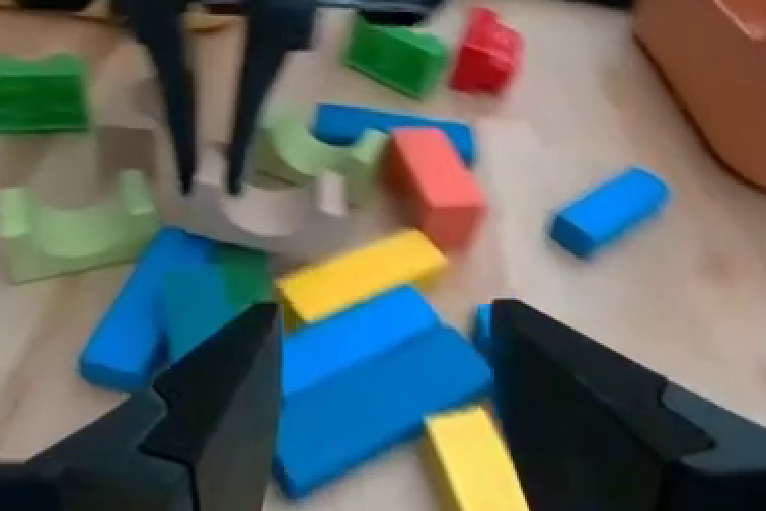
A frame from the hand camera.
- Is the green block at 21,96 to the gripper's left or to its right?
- Left.
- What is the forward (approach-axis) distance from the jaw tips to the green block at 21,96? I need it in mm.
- 240 mm.
